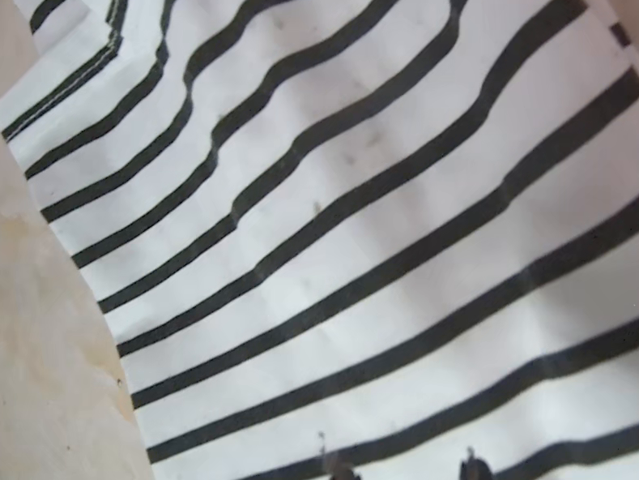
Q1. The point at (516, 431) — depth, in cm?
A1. 13.4

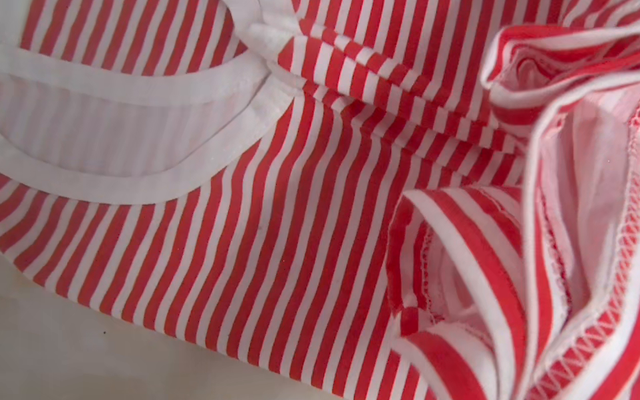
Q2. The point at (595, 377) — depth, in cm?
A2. 7.0

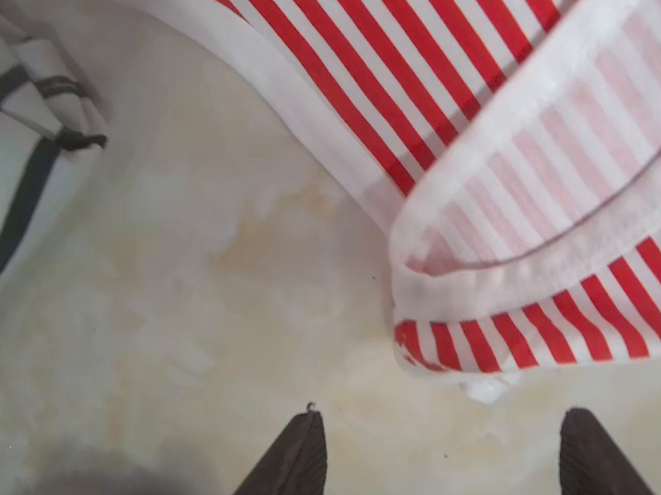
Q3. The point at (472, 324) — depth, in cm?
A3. 14.4

